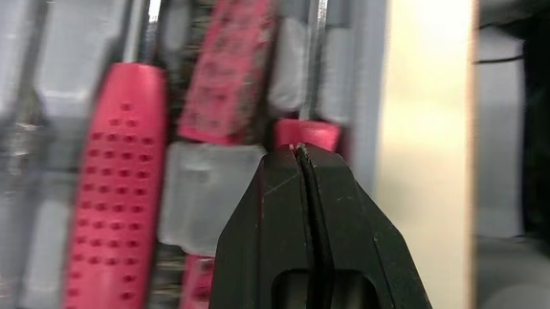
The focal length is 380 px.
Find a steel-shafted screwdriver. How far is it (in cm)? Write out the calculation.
Location: (121, 168)
Opposite edges: (89, 125), (166, 135)
Size in the image = √((166 - 89)² + (135 - 125)²) = 78 px
True size ≈ 2.1 cm
Depth = focal length × true size / size in the image = 380 × 2.1 / 78 = 10.2 cm
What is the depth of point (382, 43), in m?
0.12
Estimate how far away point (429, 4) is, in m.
0.14
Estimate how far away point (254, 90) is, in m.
0.11
